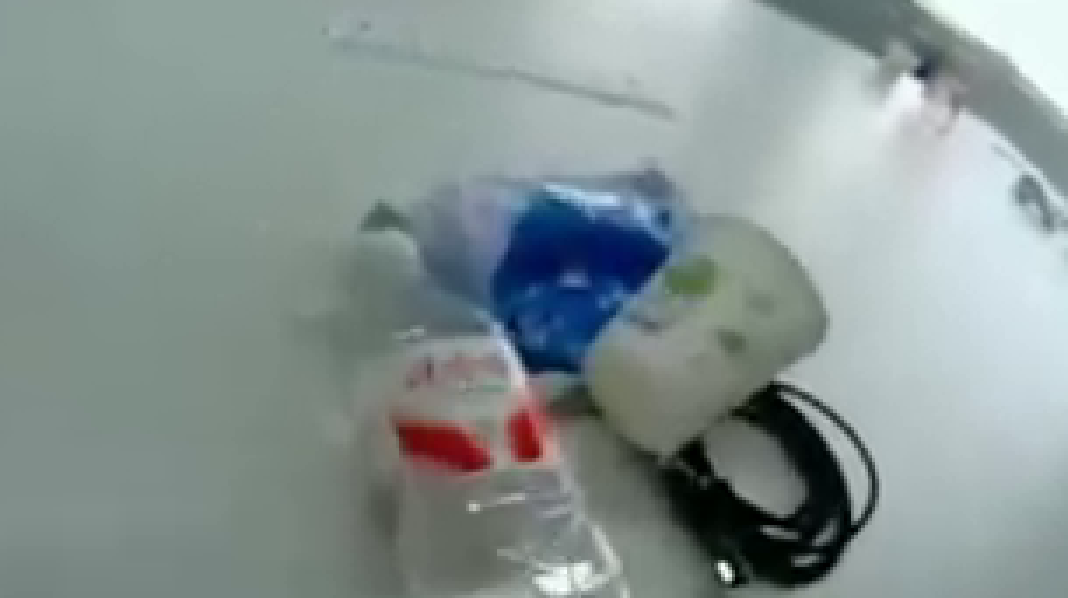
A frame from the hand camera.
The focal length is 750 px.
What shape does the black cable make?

A rough loop or coil

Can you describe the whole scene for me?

Several everyday items are grouped together on a pale, greyish-white surface, including a clear bottle, a blue plastic package, a pale cup lying on its side and a coiled black cable. A long thin strip lies on the surface behind them, and some indistinct things sit near the far edge at the upper right. The image is quite blurry and tilted.

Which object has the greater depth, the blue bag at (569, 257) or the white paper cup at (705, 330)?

The blue bag

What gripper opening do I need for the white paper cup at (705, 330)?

5.8 cm

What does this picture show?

A blurry view of a clear plastic bottle with red markings, a shiny blue package, a whitish cup with green spots and a coiled black cable on a pale surface.

